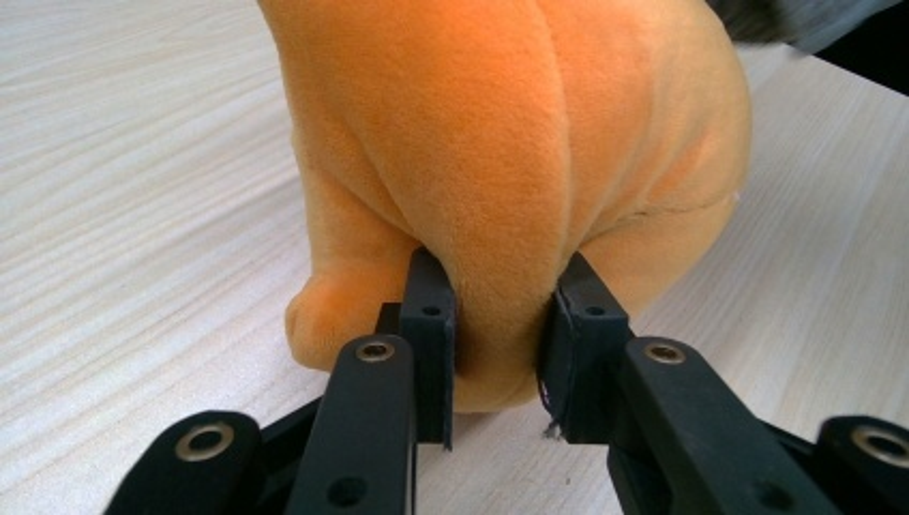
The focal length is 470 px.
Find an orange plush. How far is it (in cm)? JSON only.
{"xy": [522, 129], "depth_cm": 7.0}
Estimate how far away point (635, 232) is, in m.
0.097
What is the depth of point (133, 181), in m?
0.184
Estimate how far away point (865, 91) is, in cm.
32.1
